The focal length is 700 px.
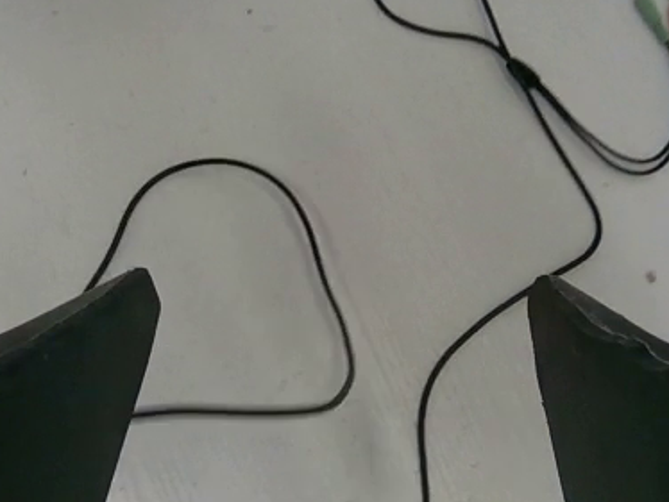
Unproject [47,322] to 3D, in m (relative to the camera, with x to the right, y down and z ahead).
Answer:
(-0.046, 0.011, 0.114)

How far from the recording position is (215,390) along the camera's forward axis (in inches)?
13.77

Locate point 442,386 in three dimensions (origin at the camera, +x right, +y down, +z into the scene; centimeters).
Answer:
(5.5, 6.8, 35.4)

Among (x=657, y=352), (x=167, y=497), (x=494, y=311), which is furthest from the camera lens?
(x=494, y=311)

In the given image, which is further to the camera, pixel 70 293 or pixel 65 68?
pixel 65 68

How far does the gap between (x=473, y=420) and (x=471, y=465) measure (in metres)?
0.021

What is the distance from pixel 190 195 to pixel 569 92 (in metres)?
0.221

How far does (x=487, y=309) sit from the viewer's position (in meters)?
0.363

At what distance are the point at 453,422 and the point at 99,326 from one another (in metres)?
0.259

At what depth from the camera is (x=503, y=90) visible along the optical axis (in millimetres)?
392

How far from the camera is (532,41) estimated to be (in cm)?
40.0

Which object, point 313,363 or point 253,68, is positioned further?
point 253,68

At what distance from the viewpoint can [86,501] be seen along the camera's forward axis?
119 mm

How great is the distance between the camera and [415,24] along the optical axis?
1.307 ft

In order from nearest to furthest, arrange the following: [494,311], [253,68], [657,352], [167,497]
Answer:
[657,352]
[167,497]
[494,311]
[253,68]

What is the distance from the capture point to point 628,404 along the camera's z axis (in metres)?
0.095

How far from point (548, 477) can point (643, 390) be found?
28.0 centimetres

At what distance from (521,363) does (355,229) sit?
110mm

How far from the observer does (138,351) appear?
5.61 inches

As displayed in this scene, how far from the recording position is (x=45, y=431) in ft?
0.340

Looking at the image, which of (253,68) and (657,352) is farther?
(253,68)

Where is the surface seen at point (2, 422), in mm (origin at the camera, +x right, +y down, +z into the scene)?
(-42, 22, 92)

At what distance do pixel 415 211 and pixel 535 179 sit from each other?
0.070m
